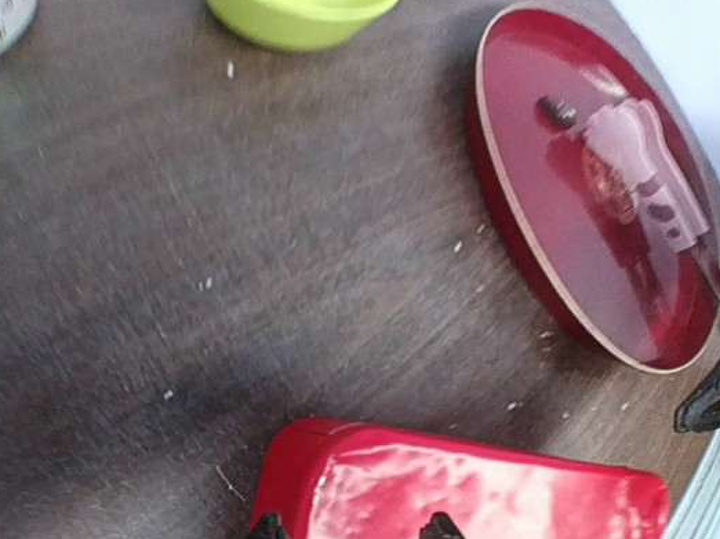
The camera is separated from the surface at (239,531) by 16.3 centimeters.
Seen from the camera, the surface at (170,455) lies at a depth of 16.1 centimeters.
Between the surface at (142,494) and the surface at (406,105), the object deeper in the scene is the surface at (406,105).
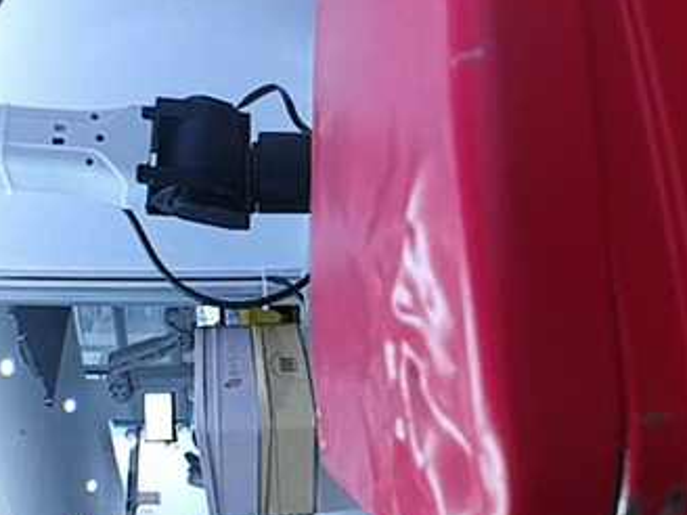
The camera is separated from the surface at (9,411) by 424.8 centimeters.
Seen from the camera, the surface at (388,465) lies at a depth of 8.5 centimeters.
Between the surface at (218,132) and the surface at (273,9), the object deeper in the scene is the surface at (273,9).
